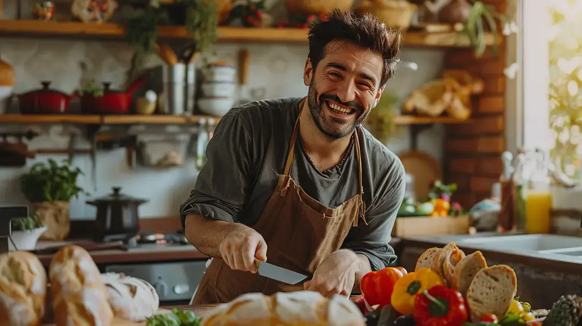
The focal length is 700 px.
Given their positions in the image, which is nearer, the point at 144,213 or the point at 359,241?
the point at 359,241

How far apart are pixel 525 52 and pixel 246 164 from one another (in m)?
2.43

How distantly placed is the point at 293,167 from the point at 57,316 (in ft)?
3.56

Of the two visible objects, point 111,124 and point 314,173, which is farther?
point 111,124

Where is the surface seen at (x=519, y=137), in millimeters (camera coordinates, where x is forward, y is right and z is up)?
(3973, 1296, 143)

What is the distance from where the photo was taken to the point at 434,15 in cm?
425

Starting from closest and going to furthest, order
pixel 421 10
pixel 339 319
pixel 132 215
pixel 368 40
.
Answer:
pixel 339 319 < pixel 368 40 < pixel 132 215 < pixel 421 10

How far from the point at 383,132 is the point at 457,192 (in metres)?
0.73

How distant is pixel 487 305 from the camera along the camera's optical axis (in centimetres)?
137

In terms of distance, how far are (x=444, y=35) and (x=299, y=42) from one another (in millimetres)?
846

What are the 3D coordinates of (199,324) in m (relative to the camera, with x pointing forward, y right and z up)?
(1.27, -0.17, -0.29)

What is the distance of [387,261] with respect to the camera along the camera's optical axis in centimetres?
218

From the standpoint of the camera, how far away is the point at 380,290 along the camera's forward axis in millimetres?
1526

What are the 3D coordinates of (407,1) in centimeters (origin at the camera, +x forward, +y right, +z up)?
(423, 71, 98)

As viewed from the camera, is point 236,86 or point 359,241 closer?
point 359,241

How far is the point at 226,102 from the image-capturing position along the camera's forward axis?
387 cm

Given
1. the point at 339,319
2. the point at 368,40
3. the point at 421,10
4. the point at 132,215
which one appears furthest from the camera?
the point at 421,10

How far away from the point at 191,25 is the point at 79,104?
31.2 inches

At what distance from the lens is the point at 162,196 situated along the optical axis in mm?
4027

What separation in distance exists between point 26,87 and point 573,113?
9.70 feet

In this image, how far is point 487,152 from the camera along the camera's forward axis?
422 cm

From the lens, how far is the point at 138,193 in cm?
399

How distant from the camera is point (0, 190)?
3758mm
